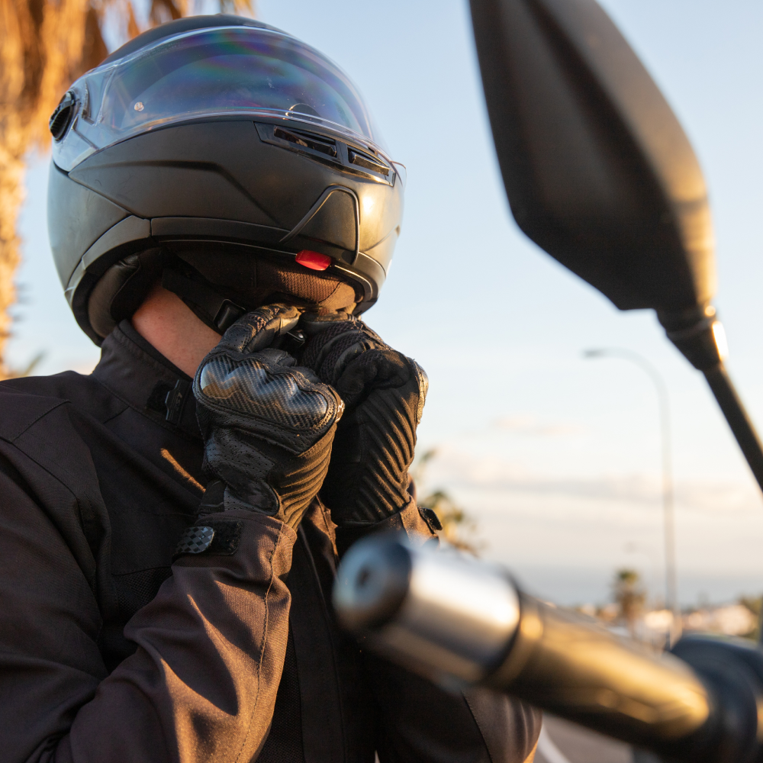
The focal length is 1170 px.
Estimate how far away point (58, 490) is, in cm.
86.6
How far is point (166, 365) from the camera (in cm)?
101.1
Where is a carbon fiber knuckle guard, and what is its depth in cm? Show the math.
Position in the image: (265, 394)
Endpoints: (197, 375), (339, 412)
Apparent size = √((339 − 197)² + (412 − 375)²) = 147 px
Real size ≈ 11.1 cm
Distance from the camera = focal length × real size ÷ apparent size = 1170 × 11.1 ÷ 147 = 88.3 cm
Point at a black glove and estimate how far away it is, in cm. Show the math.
Position in the image: (263, 421)
Endpoints: (254, 313), (272, 516)
Apparent size = √((272 − 254)² + (516 − 313)²) = 204 px
Real size ≈ 15.5 cm
Distance from the camera = focal length × real size ÷ apparent size = 1170 × 15.5 ÷ 204 = 88.9 cm
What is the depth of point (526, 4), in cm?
57.3
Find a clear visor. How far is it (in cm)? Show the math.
Position in the image: (211, 88)
Endpoints: (78, 100), (346, 77)
Apparent size = √((346 − 78)² + (100 − 77)²) = 269 px
Real size ≈ 24.8 cm
Distance from the camera = focal length × real size ÷ apparent size = 1170 × 24.8 ÷ 269 = 107.9 cm
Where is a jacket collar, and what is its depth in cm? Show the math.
Position in the image: (147, 380)
Endpoints: (106, 339), (201, 435)
Apparent size = √((201 − 106)² + (435 − 339)²) = 135 px
Real size ≈ 11.6 cm
Distance from the camera = focal length × real size ÷ apparent size = 1170 × 11.6 ÷ 135 = 100.5 cm
